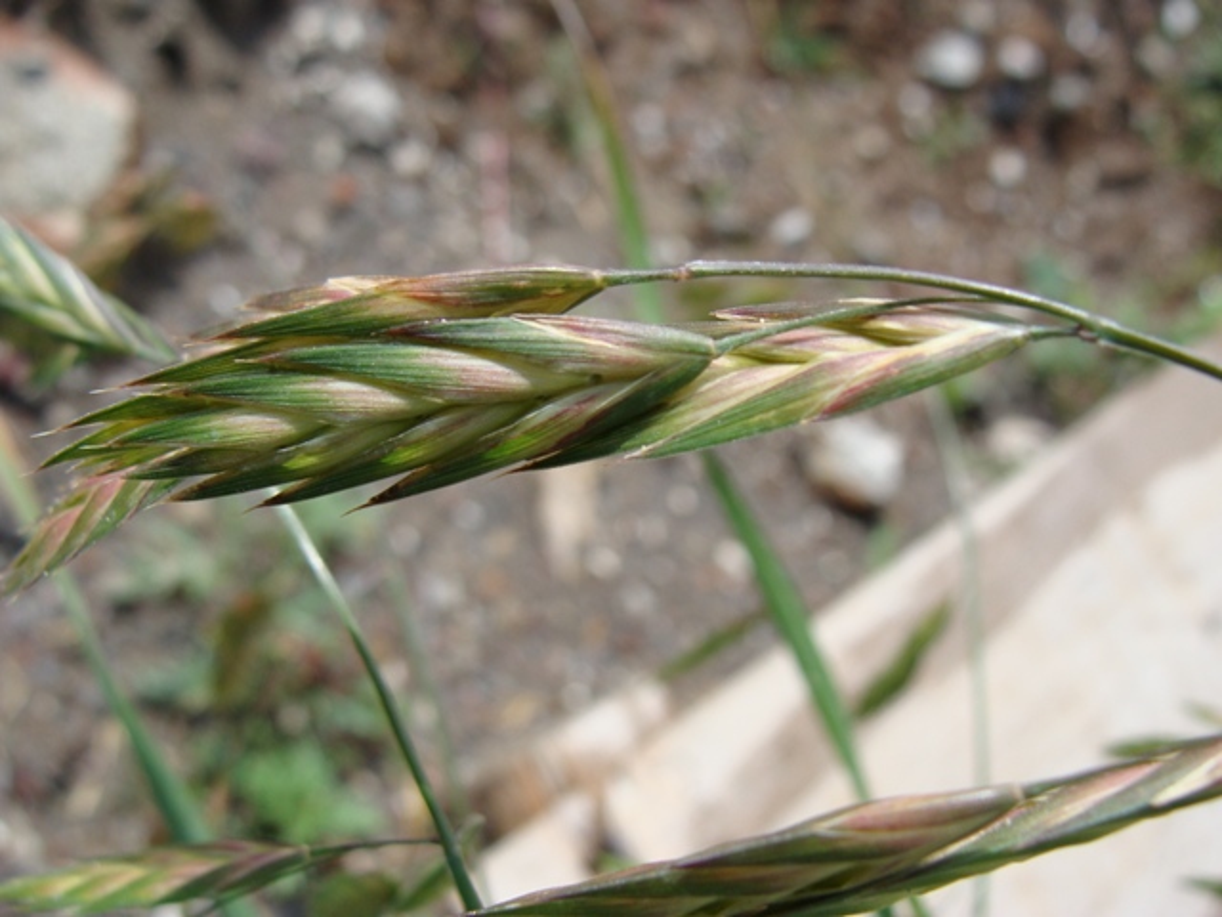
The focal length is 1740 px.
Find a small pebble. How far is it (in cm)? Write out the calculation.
Position in the image: (856, 463)
Edge pixels: (814, 440), (898, 488)
Span in pixels = sqrt((898 - 814)^2 + (488 - 440)^2) = 97 px
True span ≈ 2.1 cm
Depth = focal length * true span / span in pixels = 1740 * 2.1 / 97 = 37.7 cm
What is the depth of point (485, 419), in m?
0.14
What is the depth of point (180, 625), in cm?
31.3
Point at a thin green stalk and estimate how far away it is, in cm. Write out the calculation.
Position in the image: (789, 621)
Edge pixels: (709, 453), (869, 793)
Span in pixels = sqrt((869 - 709)^2 + (793 - 453)^2) = 376 px
True span ≈ 3.9 cm
Depth = focal length * true span / span in pixels = 1740 * 3.9 / 376 = 18.0 cm
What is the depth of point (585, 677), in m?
0.34
